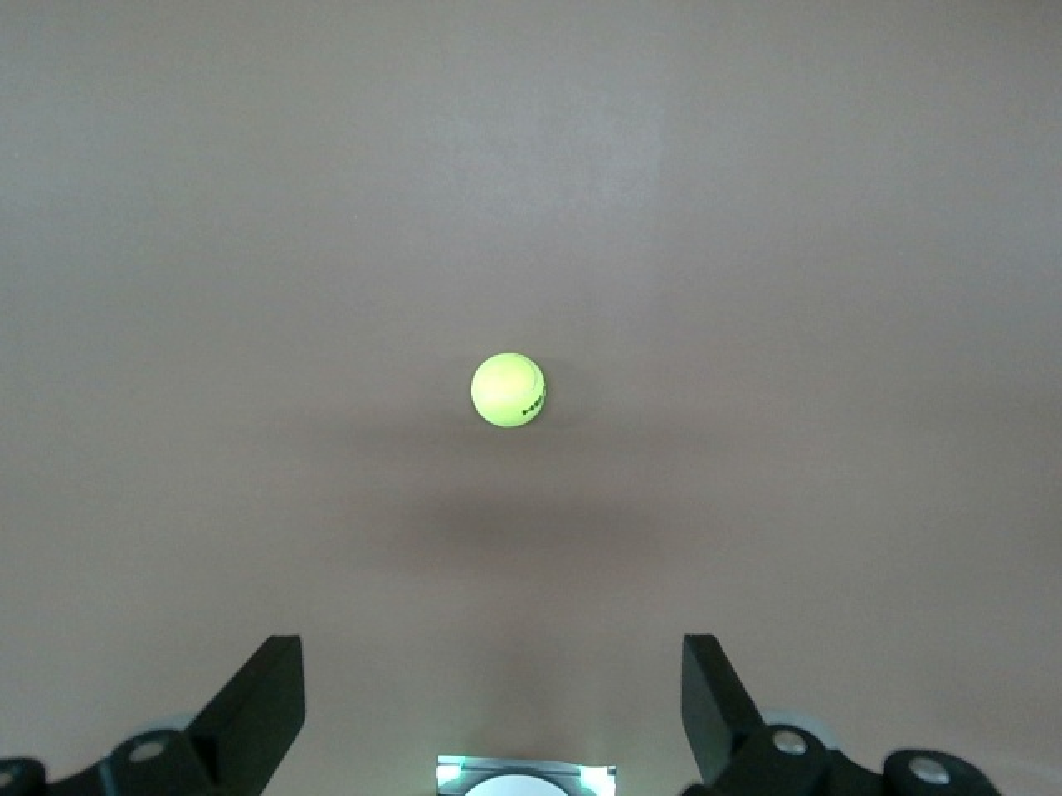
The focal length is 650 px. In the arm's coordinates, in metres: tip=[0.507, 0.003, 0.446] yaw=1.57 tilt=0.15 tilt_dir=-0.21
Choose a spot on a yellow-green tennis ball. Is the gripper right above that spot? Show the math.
Yellow-green tennis ball: pixel (506, 382)
Spot straight below the gripper: (540, 358)
Error right in the image ≈ -0.027 m
Error up in the image ≈ -0.011 m
Image right, in the arm's axes = (cos(yaw), sin(yaw)) = (cos(1.57), sin(1.57)) = (0.001, 1.000)
Image up, in the arm's axes = (-sin(yaw), cos(yaw)) = (-1.000, 0.001)
Move = error right × image right + error up × image up = -0.027 × (0.001, 1.000) + (-0.011) × (-1.000, 0.001) = (0.011, -0.027) m
Target = tip + move = (0.507, 0.003) + (0.011, -0.027) = (0.518, -0.024) m
Distance to move = √(0.011² + (-0.027)²) = 0.029 m
Lined up (within 0.02 m)? 0.029 ≥ 0.02, so no
